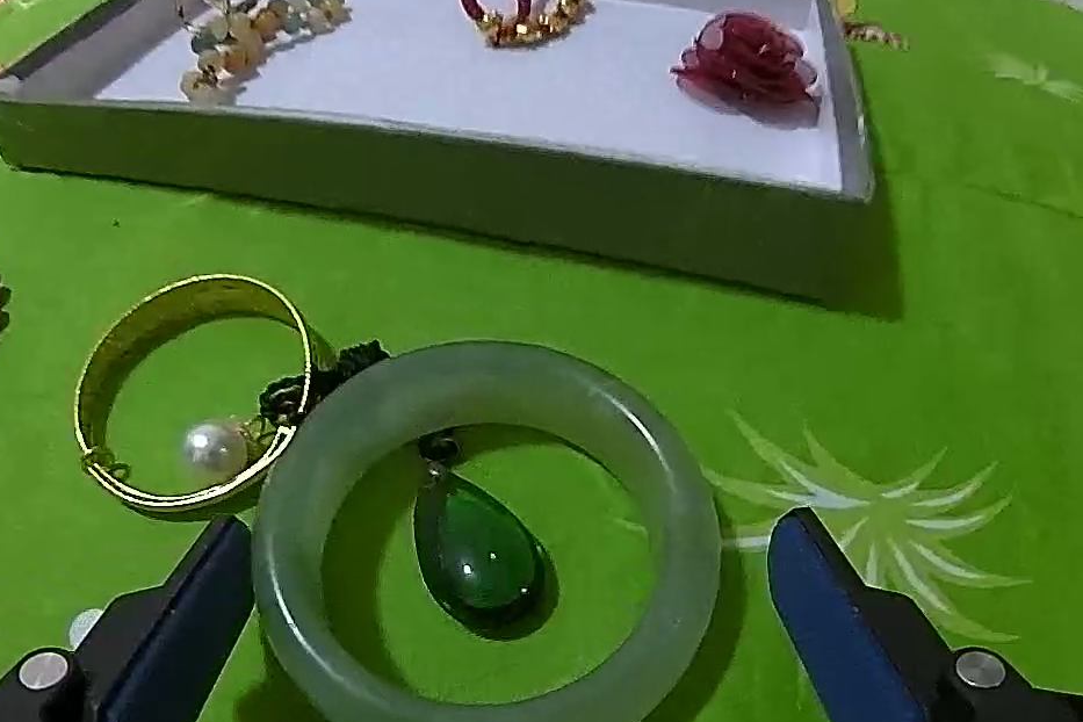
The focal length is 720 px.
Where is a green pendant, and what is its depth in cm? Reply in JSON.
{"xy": [482, 561], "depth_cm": 11.6}
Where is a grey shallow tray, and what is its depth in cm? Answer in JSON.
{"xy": [591, 178], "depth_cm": 15.5}
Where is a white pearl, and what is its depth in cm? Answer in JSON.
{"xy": [217, 450], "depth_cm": 12.9}
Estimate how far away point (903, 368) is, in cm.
15.0
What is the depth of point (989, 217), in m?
0.188
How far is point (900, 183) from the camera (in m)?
0.199
